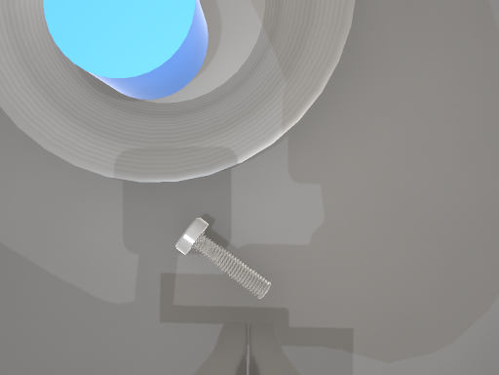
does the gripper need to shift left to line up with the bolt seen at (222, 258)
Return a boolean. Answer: True
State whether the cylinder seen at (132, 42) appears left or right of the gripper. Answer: Left
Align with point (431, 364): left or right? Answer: Right
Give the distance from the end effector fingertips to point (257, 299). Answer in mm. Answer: 18 mm
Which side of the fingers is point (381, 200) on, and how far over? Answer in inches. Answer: 2.2 in to the right
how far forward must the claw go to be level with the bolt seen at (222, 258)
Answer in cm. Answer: 0.6 cm
